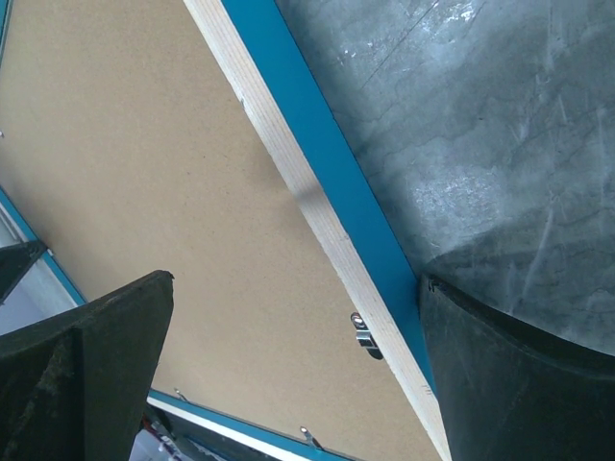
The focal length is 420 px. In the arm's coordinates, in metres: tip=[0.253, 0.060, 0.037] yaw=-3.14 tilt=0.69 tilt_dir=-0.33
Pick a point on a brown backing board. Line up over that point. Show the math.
Brown backing board: pixel (130, 163)
Going straight down, the gripper lands at: (328, 249)
Offset right in the image ≈ -0.133 m
Offset up in the image ≈ -0.006 m (as if seen from straight overhead; perspective puts the point's pixel above the landing spot)
Image right, in the arm's axes = (cos(yaw), sin(yaw)) = (cos(-3.14), sin(-3.14)) = (-1.000, -0.002)
Image up, in the arm's axes = (-sin(yaw), cos(yaw)) = (0.002, -1.000)
Move = offset right * image right + offset up * image up = -0.133 * (-1.000, -0.002) + (-0.006) * (0.002, -1.000) = (0.133, 0.006) m
Goal = tip + move = (0.253, 0.060) + (0.133, 0.006) = (0.386, 0.066) m
Length of the move = sqrt(0.133^2 + 0.006^2) = 0.133 m
Lined up before moving (within 0.02 m)? 0.133 >= 0.02, so no
